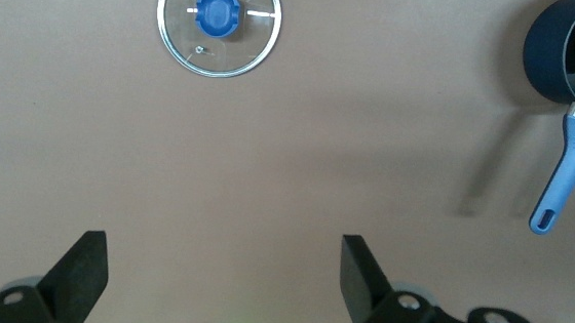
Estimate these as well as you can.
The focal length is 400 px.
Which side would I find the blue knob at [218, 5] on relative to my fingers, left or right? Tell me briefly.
Hmm, left.
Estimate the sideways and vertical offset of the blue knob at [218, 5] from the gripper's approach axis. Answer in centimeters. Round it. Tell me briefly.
It's 3 centimeters left and 16 centimeters up.
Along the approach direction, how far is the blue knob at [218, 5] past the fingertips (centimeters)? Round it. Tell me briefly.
That'd be 36 centimeters.
